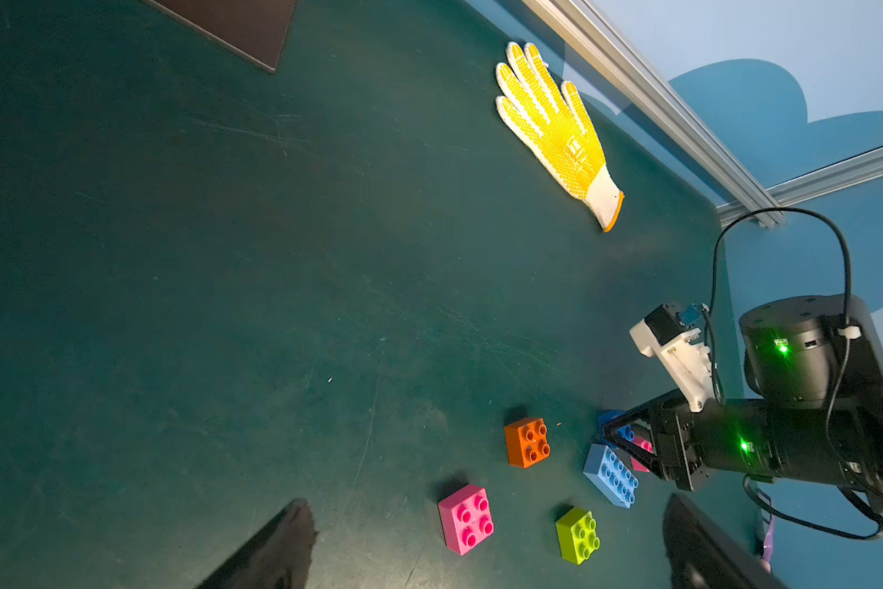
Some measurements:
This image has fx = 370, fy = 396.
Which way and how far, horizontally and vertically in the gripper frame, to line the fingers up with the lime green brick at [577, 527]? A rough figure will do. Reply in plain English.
To center the lime green brick at [577, 527] on the tool axis, the gripper moves 79mm right and 245mm down.
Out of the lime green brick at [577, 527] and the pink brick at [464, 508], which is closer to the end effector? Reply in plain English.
In the comparison of the lime green brick at [577, 527] and the pink brick at [464, 508], the gripper's nearest is the pink brick.
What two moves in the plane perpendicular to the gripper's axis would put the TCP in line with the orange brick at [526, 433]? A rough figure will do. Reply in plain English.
To center the orange brick at [526, 433] on the tool axis, the gripper moves 30mm right and 155mm down.
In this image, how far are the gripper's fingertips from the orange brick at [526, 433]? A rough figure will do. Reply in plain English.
Right now, the orange brick at [526, 433] is 223mm from the gripper tips.
